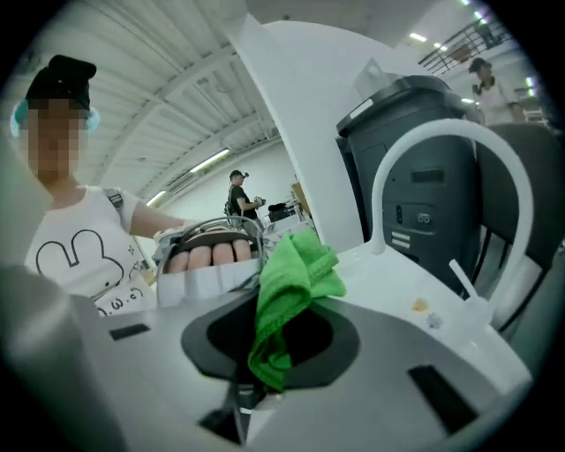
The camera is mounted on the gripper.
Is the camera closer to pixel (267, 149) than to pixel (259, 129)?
nope
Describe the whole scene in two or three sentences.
A fisheye camera looks out over a gripper with a bright green cloth hanging at its front, near a white surface with a curved white bar. On the left stands a person with a blurred face, a black cap and a white top with a cartoon rabbit design, and other people are further back. The room has a white ceiling with beams and strip lights, and a large dark grey object stands on the right.
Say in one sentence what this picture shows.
A wide-angle view from a gripper holding a green cloth over a white surface, with a few people in a bright indoor space.
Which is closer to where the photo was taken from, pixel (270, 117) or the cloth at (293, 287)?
I'd say the cloth at (293, 287).
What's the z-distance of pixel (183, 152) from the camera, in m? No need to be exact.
The depth is 2.6 m.
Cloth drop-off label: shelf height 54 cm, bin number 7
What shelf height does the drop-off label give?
The label gives a shelf height of 54 cm.
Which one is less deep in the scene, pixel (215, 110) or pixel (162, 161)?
Pixel (215, 110) sits closer.
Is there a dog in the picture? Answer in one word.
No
